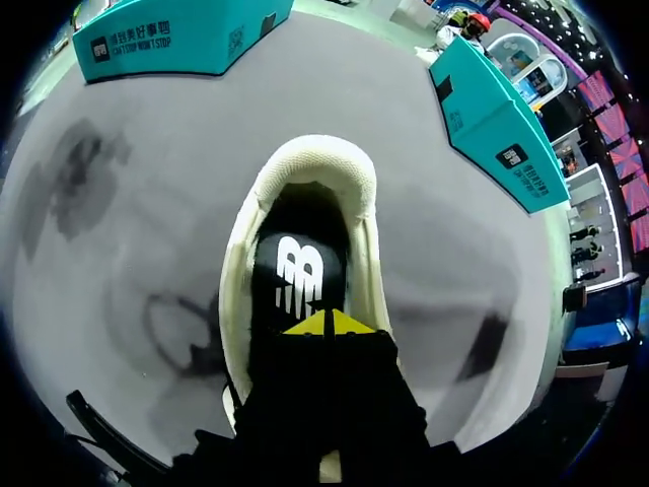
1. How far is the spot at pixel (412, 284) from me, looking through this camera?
~207 millimetres
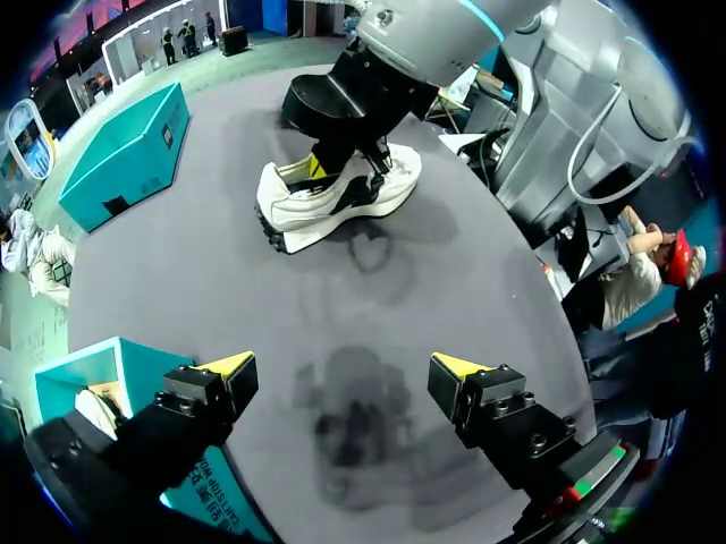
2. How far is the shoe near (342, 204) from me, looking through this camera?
~305 millimetres
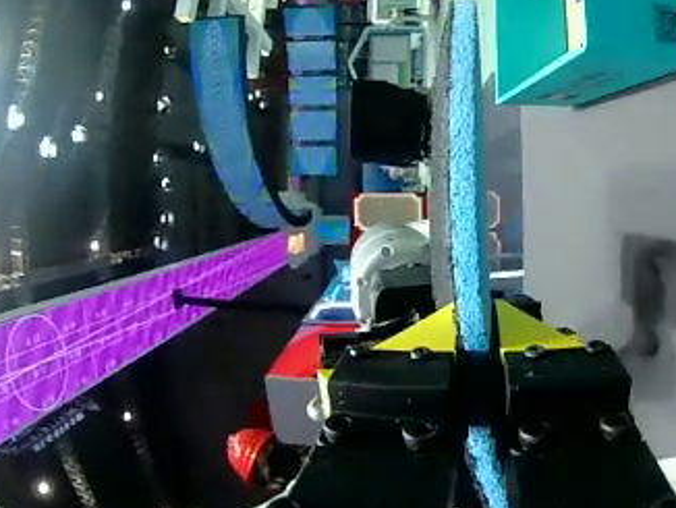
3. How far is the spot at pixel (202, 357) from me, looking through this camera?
~7585 millimetres
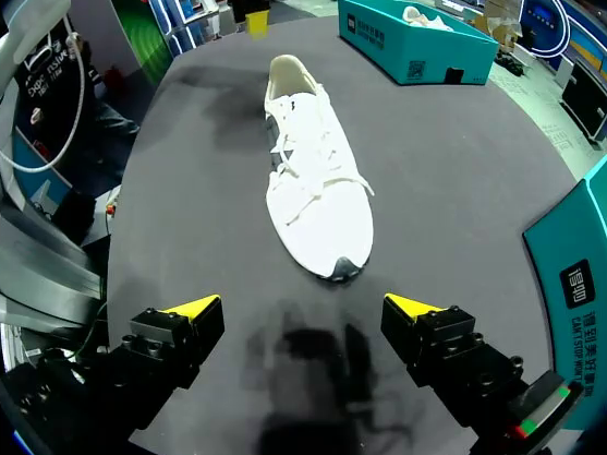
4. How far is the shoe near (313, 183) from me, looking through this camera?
~212 millimetres
